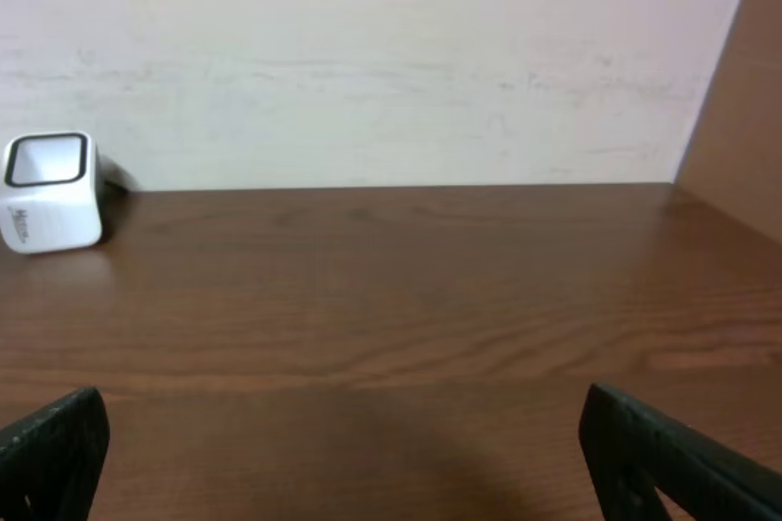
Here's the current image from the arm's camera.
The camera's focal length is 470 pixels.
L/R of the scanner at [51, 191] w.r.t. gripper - left
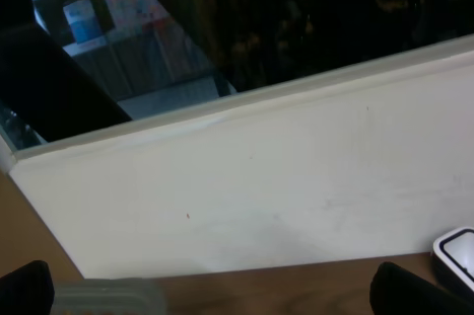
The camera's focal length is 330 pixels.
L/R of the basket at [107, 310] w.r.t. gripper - left
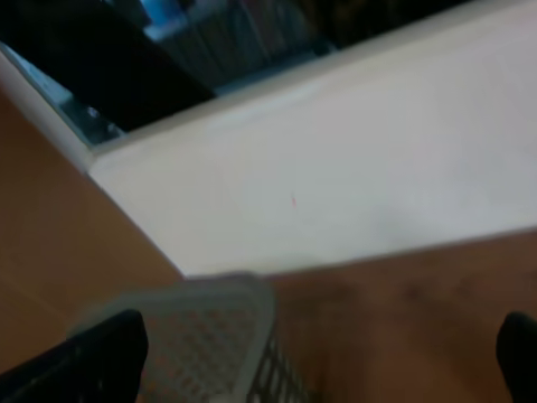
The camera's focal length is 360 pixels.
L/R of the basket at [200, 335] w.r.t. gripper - left
